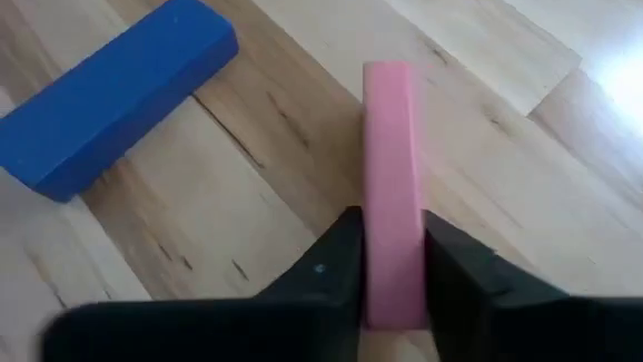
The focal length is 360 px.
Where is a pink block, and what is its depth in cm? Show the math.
Location: (394, 215)
Edge pixels: (392, 61), (396, 329)
Apparent size = sqrt((396 - 392)^2 + (329 - 61)^2) = 268 px
Real size ≈ 7.2 cm
Depth = focal length * real size / apparent size = 360 * 7.2 / 268 = 9.7 cm
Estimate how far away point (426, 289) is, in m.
0.092
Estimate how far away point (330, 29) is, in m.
0.136
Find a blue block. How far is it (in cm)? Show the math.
Location: (70, 131)
Edge pixels: (14, 174), (227, 22)
Apparent size = sqrt((227 - 14)^2 + (174 - 22)^2) = 262 px
Real size ≈ 7.0 cm
Depth = focal length * real size / apparent size = 360 * 7.0 / 262 = 9.6 cm
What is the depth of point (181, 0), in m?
0.116
